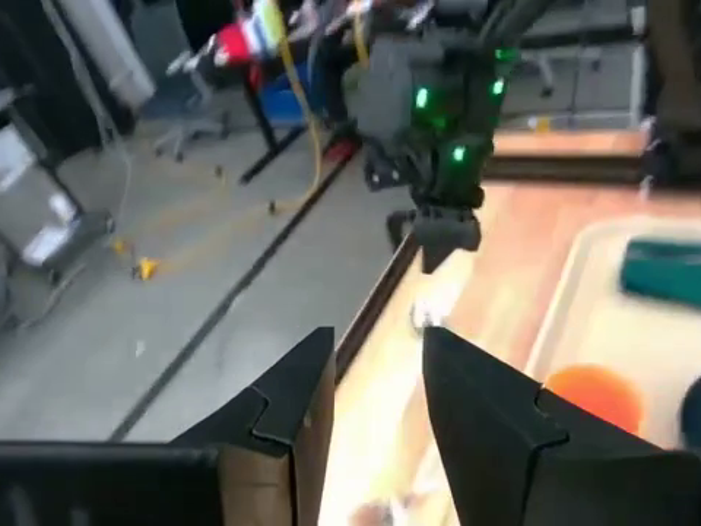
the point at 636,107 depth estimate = 1.01 m
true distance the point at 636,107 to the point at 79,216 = 3.31 m
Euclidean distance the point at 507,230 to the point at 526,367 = 0.29 m
